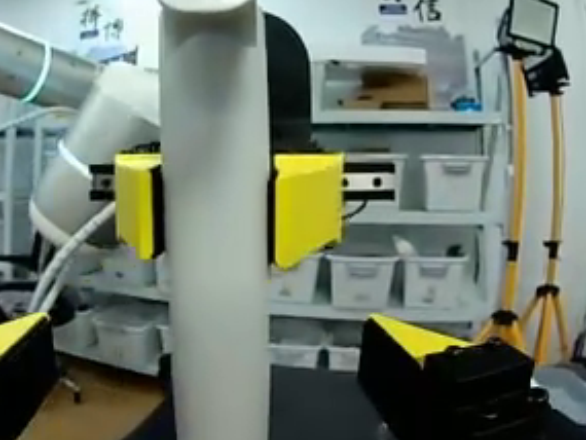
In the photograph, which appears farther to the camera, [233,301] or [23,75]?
[23,75]

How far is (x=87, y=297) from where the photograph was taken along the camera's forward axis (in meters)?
2.328

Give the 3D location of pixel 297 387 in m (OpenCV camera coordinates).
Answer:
(0.014, 0.259, 0.640)

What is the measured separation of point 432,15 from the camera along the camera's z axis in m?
2.180

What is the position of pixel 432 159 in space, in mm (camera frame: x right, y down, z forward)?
(587, -236, 1732)

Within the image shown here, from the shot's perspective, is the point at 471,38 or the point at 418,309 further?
the point at 471,38

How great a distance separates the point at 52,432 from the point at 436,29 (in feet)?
8.979

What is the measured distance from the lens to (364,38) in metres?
2.246

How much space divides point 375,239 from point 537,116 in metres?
1.156

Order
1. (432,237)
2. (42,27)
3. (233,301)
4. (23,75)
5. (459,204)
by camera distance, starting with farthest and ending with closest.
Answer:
(42,27) → (432,237) → (459,204) → (23,75) → (233,301)

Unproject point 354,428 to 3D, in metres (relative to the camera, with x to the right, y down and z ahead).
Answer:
(0.090, 0.271, 0.517)

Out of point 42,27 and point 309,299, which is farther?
point 42,27

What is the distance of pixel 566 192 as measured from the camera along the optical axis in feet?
6.931

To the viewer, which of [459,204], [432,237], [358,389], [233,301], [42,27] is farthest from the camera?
[42,27]

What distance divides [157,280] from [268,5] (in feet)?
5.454

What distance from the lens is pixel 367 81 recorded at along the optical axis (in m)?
2.040

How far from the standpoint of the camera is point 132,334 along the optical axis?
1.960 meters

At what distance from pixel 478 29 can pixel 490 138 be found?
0.672 m

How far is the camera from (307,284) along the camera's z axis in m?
1.871

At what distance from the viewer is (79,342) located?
2.059 m

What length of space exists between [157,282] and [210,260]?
2004mm

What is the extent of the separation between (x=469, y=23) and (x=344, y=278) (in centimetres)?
158.8

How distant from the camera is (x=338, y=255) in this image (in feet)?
6.073
